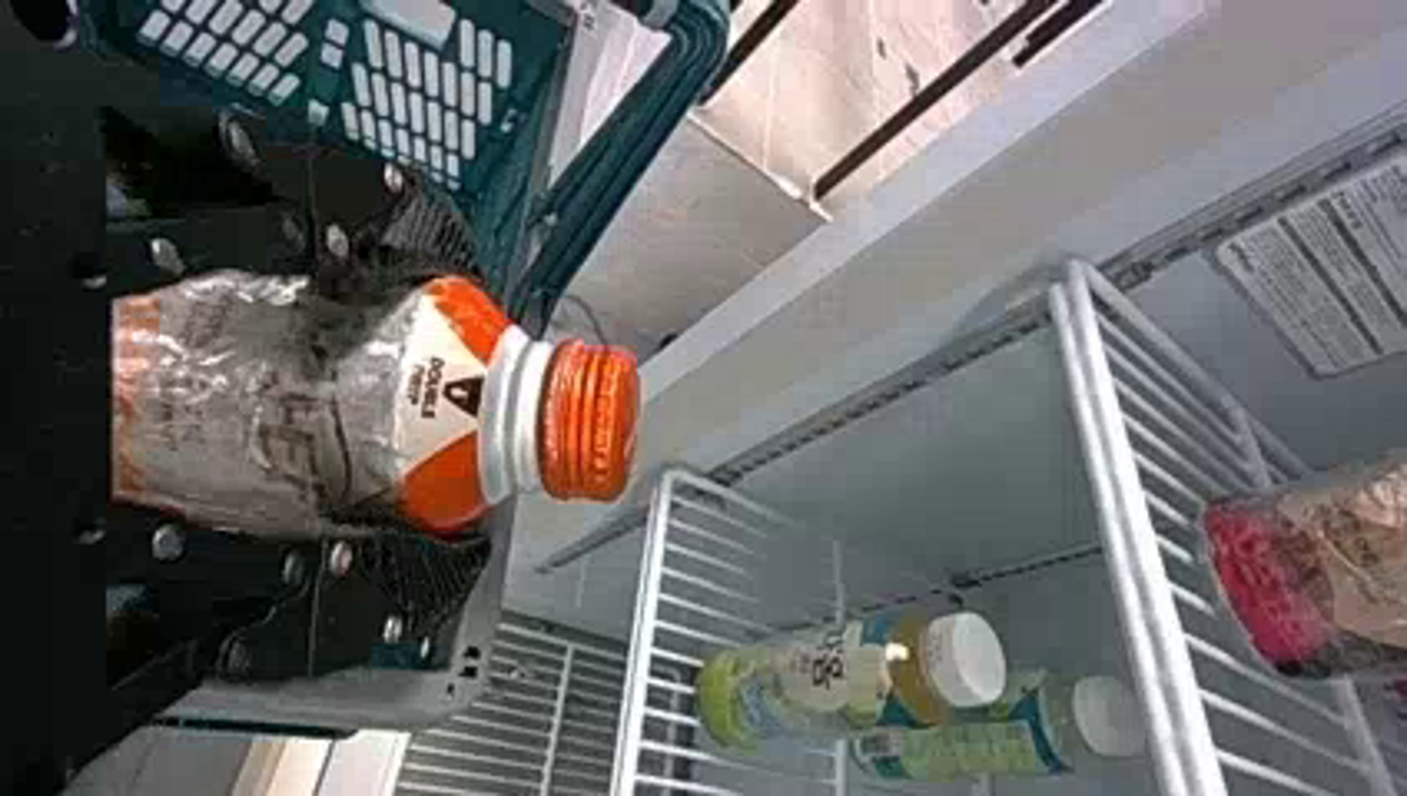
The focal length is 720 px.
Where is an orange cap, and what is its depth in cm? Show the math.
Location: (592, 383)
Endpoints: (580, 495), (597, 347)
Size in the image = √((597 - 580)² + (495 - 347)²) = 149 px
True size ≈ 3.6 cm
Distance from the camera = focal length × true size / size in the image = 720 × 3.6 / 149 = 17.4 cm
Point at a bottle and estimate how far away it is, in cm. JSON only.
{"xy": [306, 422], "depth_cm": 14.8}
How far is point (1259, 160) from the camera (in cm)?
27.2
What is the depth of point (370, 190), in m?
0.143
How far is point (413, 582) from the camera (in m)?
0.149
